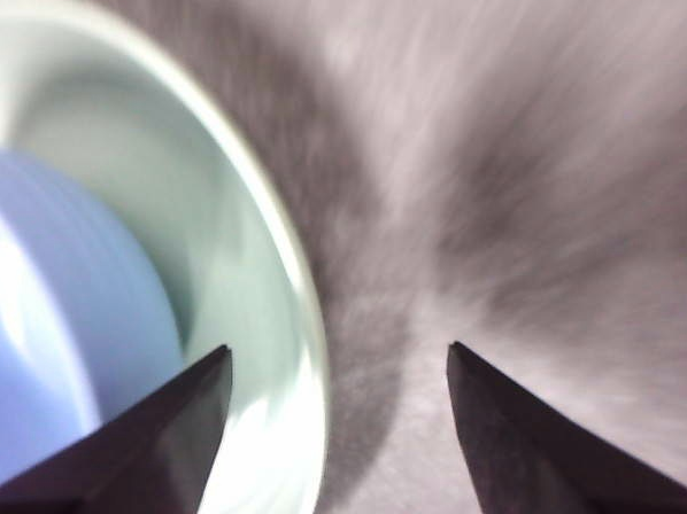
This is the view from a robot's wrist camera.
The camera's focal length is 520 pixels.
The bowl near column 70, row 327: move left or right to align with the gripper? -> right
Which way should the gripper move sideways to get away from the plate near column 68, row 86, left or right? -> right
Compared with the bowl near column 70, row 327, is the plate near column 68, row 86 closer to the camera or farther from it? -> farther
